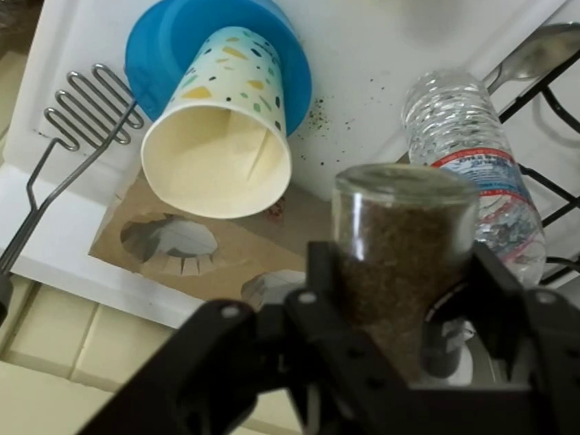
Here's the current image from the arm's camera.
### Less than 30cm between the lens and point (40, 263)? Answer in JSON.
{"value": false}

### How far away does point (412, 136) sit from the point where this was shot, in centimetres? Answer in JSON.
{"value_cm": 33.7}

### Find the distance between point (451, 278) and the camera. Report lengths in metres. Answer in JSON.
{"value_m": 0.140}

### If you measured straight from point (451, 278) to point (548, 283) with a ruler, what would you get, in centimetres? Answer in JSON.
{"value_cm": 50.7}

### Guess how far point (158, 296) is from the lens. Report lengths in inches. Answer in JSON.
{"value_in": 19.5}

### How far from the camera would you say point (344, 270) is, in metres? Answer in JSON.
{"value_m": 0.146}

